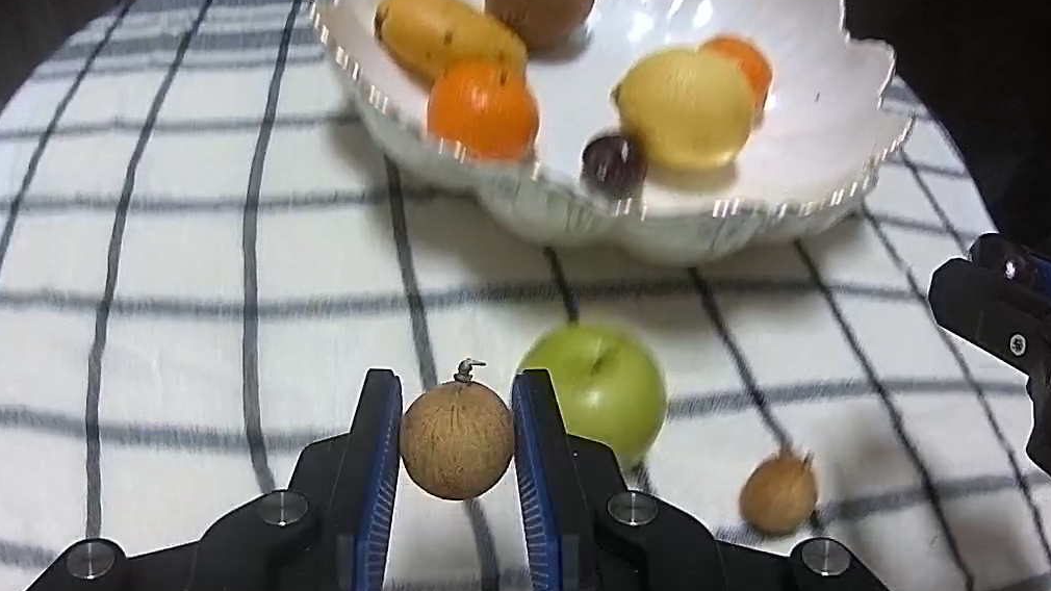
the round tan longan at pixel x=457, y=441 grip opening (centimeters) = 2
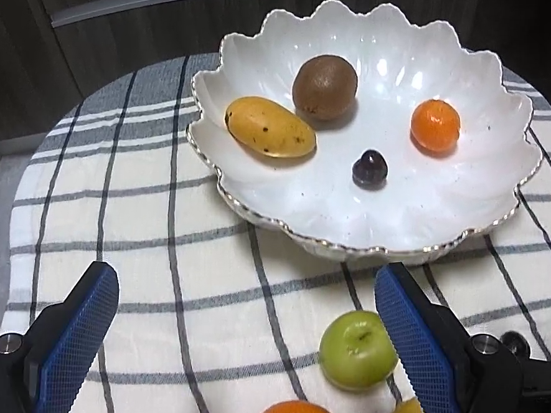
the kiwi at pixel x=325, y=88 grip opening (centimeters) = 6
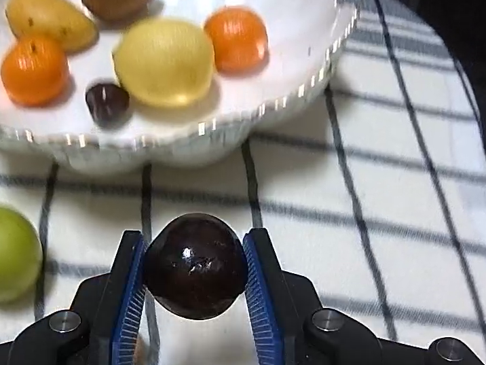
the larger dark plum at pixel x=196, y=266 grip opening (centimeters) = 3
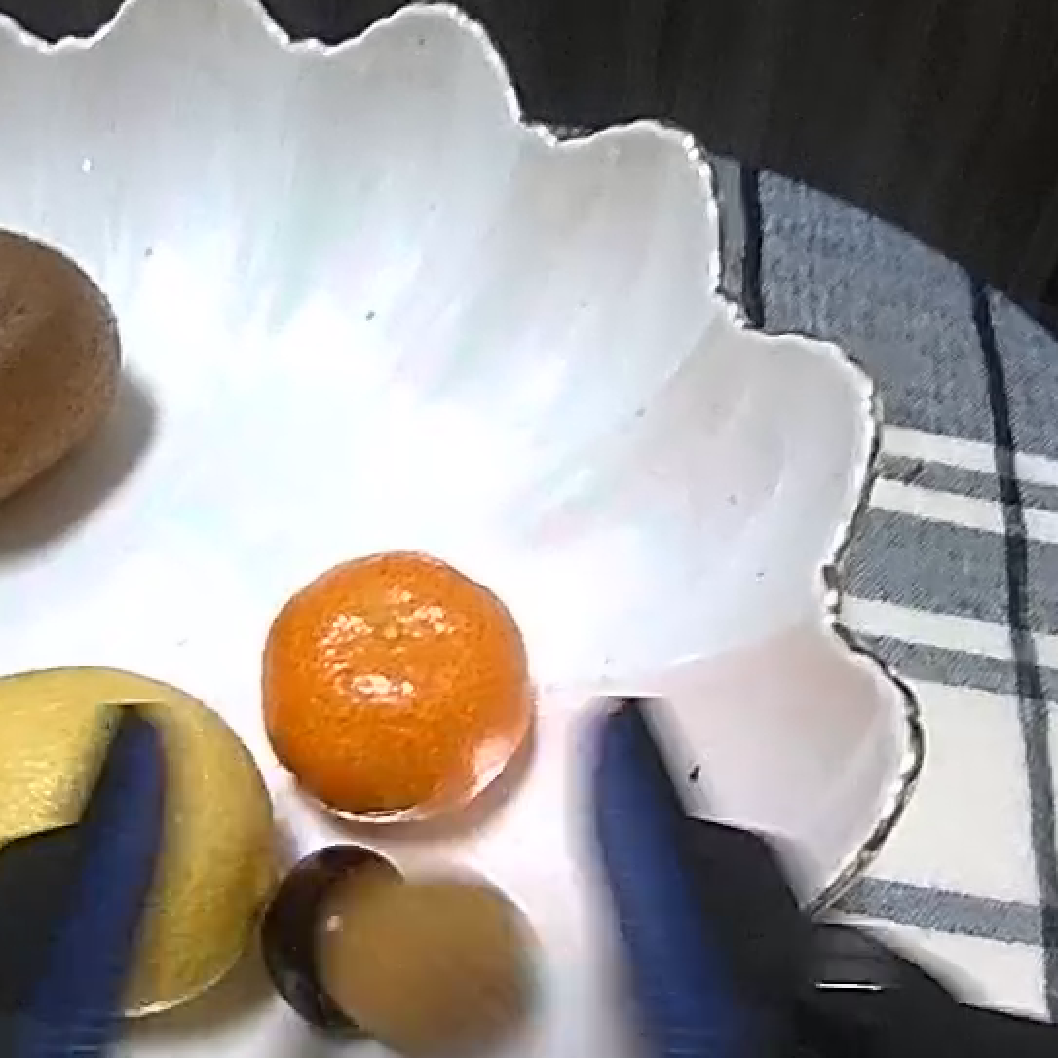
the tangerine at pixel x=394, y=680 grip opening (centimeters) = 4
